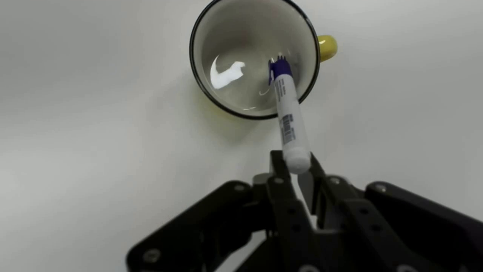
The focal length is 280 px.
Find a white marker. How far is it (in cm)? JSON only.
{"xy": [296, 148], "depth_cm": 14.9}
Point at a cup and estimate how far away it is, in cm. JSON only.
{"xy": [247, 31], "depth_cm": 25.4}
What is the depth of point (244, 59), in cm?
27.7
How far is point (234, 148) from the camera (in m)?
0.286
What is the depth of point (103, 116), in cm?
26.6
